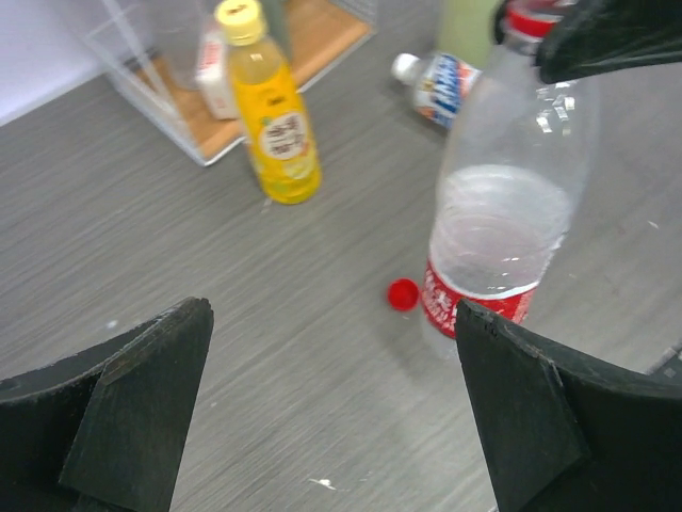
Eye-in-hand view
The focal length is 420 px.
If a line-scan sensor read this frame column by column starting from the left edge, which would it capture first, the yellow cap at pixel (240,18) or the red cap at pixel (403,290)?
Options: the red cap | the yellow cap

the yellow cap

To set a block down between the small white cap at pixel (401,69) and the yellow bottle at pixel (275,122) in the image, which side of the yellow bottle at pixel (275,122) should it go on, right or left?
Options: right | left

right

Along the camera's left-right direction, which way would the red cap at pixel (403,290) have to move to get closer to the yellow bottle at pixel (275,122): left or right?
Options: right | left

left

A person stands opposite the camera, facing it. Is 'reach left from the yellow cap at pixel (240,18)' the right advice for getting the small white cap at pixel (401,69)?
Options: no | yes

yes

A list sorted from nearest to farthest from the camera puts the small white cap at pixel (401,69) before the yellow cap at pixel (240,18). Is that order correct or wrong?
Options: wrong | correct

wrong

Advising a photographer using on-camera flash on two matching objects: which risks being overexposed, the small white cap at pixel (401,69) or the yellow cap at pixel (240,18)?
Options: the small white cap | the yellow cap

the yellow cap

